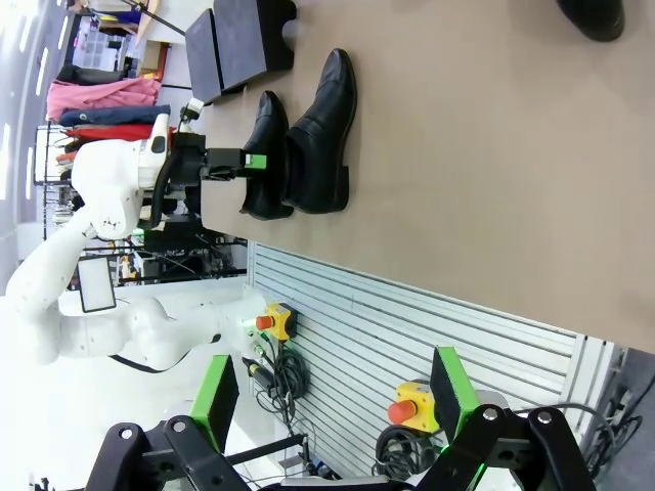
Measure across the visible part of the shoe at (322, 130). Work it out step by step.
Actual span ≈ 8.8 cm
Opposite edges: (290, 128), (347, 133)
Span in the image = √((347 - 290)² + (133 - 128)²) = 57 px
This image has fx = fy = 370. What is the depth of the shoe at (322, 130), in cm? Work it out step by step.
Depth = focal length × actual span / span in the image = 370 × 8.8 / 57 = 57.1 cm
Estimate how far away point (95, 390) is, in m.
1.11
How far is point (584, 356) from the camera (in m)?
0.42
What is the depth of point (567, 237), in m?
0.33
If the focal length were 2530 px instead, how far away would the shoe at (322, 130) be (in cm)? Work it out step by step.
Depth = focal length × actual span / span in the image = 2530 × 8.8 / 57 = 390.6 cm
